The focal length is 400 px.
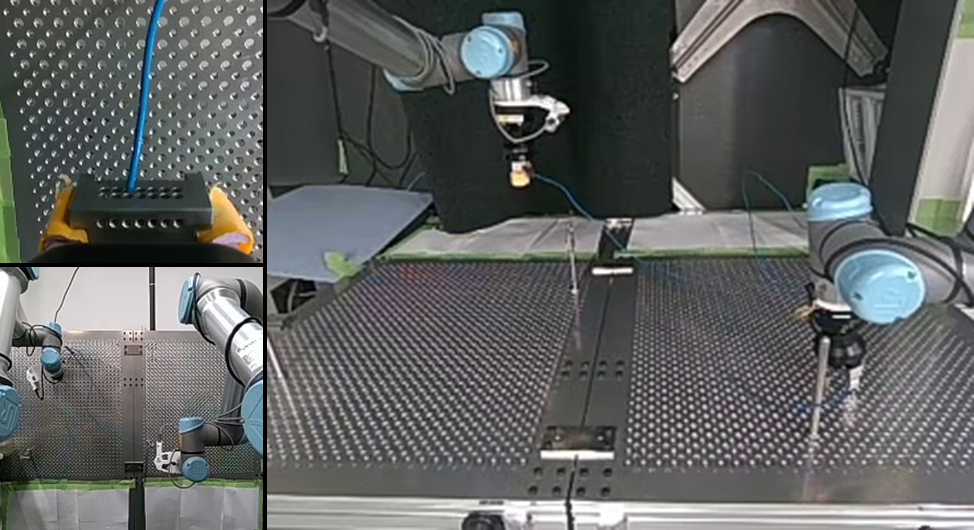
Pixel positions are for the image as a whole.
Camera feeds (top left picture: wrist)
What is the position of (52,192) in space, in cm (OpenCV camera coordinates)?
(-9.4, 7.2, 46.7)

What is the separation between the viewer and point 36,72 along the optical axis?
413 millimetres

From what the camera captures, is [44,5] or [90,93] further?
[90,93]

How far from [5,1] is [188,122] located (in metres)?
0.21

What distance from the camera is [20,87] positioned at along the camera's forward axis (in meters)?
0.42

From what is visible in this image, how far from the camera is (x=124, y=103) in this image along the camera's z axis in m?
0.41

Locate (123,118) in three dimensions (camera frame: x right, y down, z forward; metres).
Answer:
(-0.008, -0.014, 0.419)

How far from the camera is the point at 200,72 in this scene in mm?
386

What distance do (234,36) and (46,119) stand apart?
0.687 ft

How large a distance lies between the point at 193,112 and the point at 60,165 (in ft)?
0.53

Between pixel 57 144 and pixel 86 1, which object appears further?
pixel 57 144

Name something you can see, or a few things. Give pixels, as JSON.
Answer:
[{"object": "blue cable", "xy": [144, 97]}, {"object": "dark grey connector block", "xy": [140, 200]}]

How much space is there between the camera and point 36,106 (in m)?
0.43

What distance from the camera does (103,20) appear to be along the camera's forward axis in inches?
15.02

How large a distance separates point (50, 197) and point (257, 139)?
0.799 feet

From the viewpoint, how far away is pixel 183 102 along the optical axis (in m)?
0.40

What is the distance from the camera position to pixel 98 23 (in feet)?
1.27
